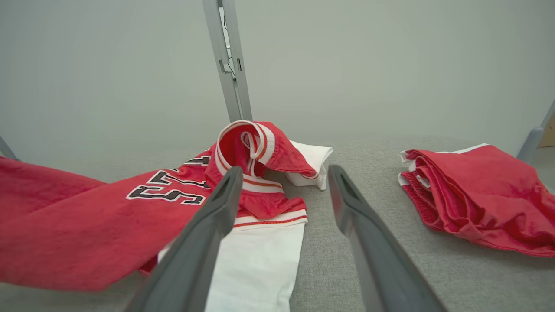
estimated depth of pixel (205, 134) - 74.7 centimeters.
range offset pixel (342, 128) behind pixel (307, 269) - 50.7 centimeters.
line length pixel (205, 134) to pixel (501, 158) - 72.6 centimeters.
